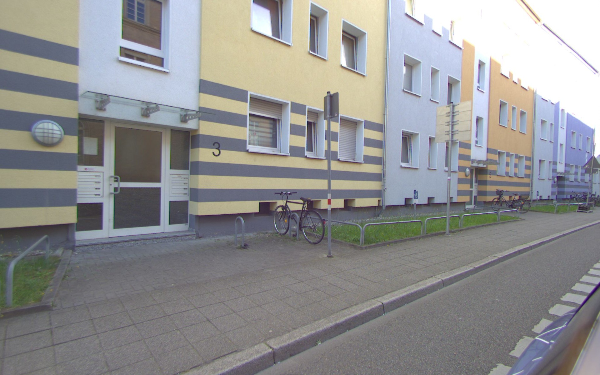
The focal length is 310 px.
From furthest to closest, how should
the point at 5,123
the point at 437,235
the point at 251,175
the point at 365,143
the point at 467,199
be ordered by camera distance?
the point at 467,199
the point at 365,143
the point at 437,235
the point at 251,175
the point at 5,123

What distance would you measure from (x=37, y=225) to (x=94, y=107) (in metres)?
2.05

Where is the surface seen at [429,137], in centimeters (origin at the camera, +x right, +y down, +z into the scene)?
(549, -182, 1275)

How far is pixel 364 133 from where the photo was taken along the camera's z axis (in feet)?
33.5

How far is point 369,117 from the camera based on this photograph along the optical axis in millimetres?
10381

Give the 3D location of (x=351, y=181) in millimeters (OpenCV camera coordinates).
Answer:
(1765, -81, 9874)

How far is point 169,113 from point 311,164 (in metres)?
3.95

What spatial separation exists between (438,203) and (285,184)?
28.3 ft

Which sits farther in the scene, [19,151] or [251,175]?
[251,175]

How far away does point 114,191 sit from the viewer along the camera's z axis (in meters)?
5.84

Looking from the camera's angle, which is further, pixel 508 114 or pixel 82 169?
pixel 508 114

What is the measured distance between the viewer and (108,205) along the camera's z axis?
584 centimetres

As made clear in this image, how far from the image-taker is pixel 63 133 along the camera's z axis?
4.92 metres

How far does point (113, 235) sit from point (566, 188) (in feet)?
105

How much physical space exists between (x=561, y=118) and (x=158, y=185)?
29234mm

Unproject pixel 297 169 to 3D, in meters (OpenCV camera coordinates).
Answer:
(0.05, -0.37, 8.32)

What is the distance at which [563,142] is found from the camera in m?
24.9

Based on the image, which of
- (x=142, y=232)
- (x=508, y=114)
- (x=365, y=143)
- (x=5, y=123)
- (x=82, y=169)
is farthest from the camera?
(x=508, y=114)

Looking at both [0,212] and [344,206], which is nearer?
[0,212]

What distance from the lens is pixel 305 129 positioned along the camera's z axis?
844 centimetres

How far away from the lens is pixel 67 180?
5.06 metres

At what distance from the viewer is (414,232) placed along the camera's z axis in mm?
8051

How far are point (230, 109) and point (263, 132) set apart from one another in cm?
137
